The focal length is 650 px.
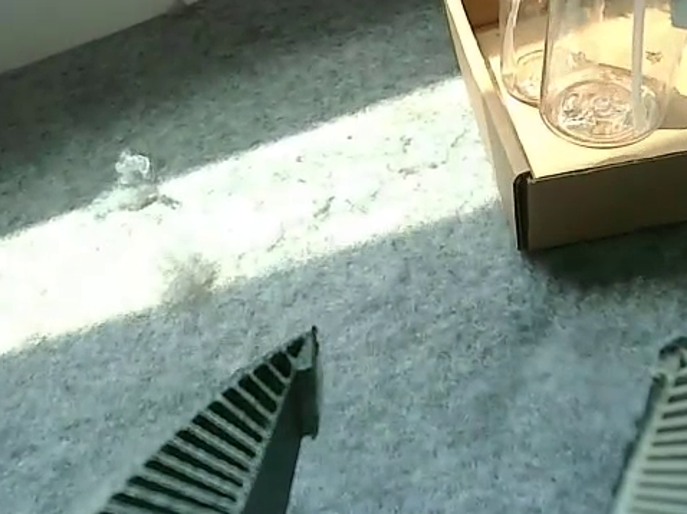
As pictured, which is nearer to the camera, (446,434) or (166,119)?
(446,434)

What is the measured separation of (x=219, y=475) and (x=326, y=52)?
302 mm

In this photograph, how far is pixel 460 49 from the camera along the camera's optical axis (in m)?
0.28

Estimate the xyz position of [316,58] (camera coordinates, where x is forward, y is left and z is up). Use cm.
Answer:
(35.8, 1.5, 11.0)

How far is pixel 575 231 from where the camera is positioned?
0.773ft

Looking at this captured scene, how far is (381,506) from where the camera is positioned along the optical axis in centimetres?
20.3

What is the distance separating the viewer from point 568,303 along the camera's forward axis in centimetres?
22.9

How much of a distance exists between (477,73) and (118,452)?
196 mm

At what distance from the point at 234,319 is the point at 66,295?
3.46 inches

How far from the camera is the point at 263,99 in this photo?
13.62 inches

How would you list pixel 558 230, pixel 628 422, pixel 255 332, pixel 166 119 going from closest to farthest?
pixel 628 422, pixel 558 230, pixel 255 332, pixel 166 119

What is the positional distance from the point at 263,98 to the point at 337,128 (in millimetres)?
54

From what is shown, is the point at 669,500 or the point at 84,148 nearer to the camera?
the point at 669,500

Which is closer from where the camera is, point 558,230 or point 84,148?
point 558,230

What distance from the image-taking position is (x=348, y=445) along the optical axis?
0.22 metres

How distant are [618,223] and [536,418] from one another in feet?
0.26

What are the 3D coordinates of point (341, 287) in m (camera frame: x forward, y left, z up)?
(0.258, 0.001, -0.012)

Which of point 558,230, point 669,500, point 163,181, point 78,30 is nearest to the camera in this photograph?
point 669,500

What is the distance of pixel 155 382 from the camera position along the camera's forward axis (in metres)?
0.25

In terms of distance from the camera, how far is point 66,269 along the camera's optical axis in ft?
1.00

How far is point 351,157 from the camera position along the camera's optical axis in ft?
0.99

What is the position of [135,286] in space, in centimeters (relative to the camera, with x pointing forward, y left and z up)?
(28.6, 9.2, -1.3)

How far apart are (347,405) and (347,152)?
0.13m
